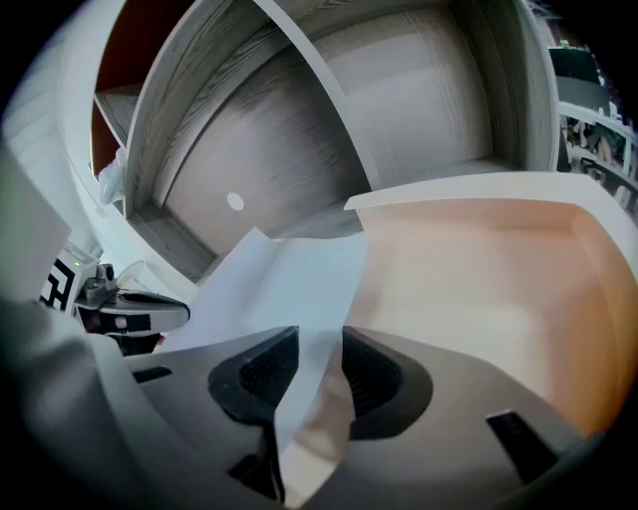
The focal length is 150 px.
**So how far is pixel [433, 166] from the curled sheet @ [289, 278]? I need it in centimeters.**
30.2 centimeters.

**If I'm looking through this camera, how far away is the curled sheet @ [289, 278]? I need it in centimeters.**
18.4 centimeters.

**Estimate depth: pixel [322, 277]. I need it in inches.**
6.3 inches.

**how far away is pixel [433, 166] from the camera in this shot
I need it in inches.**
8.1 inches.

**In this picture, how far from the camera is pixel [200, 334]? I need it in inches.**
5.6 inches.

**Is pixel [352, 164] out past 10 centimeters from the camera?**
Yes.

